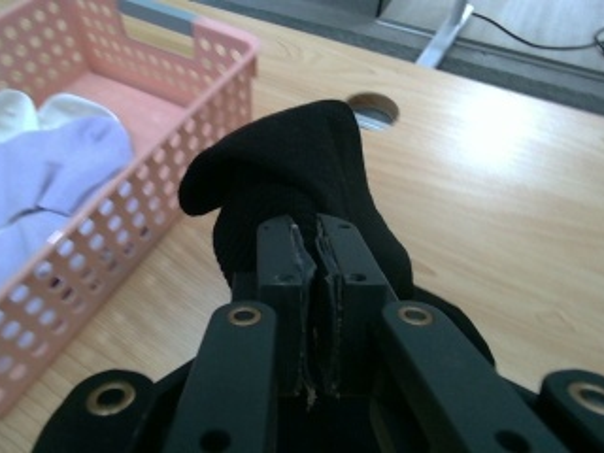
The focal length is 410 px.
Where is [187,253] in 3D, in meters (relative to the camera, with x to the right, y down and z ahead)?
(-0.080, 0.019, 0.280)

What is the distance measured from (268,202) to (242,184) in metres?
0.019

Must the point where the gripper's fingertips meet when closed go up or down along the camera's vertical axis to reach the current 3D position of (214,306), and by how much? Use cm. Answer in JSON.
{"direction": "down", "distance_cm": 4.5}

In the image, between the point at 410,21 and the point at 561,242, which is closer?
the point at 561,242

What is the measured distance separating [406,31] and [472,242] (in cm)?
144.7

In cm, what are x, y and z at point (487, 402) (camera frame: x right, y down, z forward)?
(2.3, 2.2, 5.3)

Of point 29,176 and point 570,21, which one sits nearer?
point 29,176

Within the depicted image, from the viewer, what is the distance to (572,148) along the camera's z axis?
349 mm

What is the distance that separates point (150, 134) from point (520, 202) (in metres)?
0.298

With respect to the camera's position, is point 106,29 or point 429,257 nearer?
point 429,257

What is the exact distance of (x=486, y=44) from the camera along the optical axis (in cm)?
148.7

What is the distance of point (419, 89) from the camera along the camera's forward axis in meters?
0.387

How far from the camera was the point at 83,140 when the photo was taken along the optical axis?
324 mm

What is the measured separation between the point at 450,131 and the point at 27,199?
0.339 m

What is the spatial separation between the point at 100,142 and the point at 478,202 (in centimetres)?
30.0

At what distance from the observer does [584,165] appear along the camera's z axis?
1.110ft

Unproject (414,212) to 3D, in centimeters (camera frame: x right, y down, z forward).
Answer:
(8.1, -1.0, 30.8)

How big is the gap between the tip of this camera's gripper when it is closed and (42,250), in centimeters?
14.2

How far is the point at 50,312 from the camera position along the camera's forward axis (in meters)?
0.216

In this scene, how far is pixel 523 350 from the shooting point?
0.253 metres

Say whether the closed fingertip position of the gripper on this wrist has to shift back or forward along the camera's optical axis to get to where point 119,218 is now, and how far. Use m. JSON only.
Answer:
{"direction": "forward", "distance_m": 0.121}

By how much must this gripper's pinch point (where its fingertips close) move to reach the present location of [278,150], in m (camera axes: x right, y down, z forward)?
(-0.008, -0.034, 0.033)

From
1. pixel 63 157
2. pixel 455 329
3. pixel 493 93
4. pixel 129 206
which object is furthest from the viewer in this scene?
pixel 493 93

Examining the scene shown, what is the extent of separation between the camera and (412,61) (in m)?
1.426

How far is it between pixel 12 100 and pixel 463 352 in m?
0.394

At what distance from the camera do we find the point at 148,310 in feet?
0.841

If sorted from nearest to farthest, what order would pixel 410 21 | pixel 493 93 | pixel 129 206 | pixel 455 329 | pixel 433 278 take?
pixel 455 329 < pixel 129 206 < pixel 433 278 < pixel 493 93 < pixel 410 21
